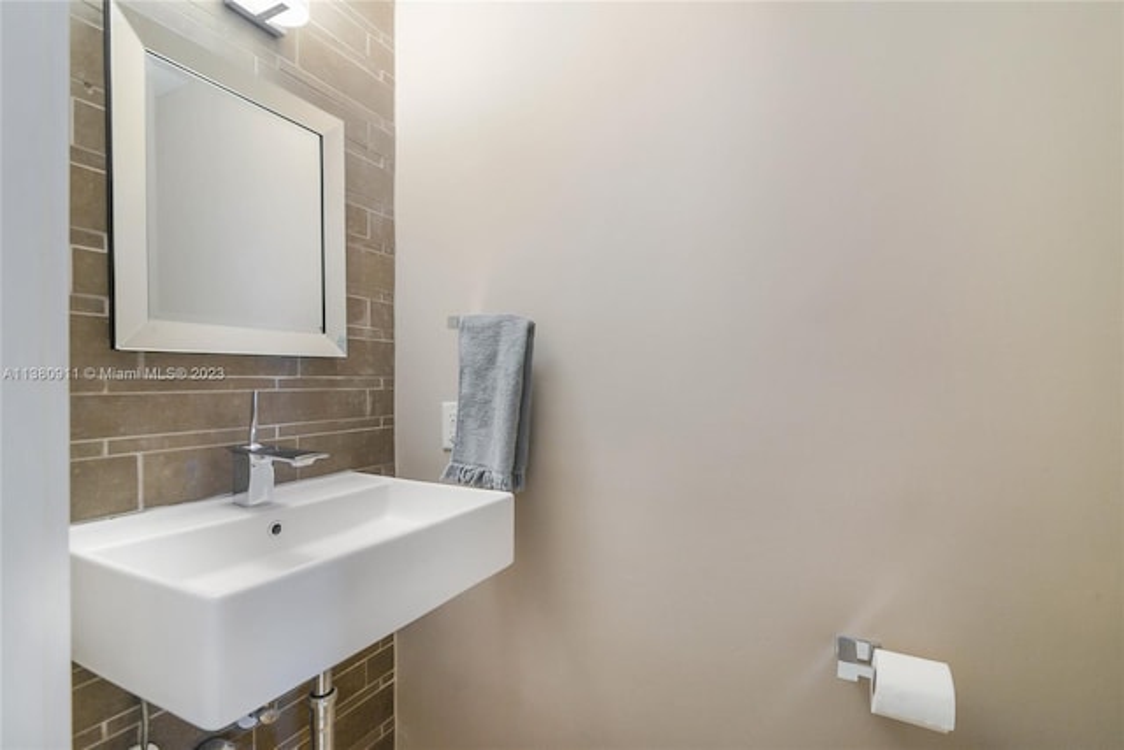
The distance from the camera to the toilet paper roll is 31.7 inches.
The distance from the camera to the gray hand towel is 44.5 inches.
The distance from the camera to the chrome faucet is 37.7 inches.
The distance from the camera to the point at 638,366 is 42.0 inches.
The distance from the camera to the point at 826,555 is 37.0 inches.
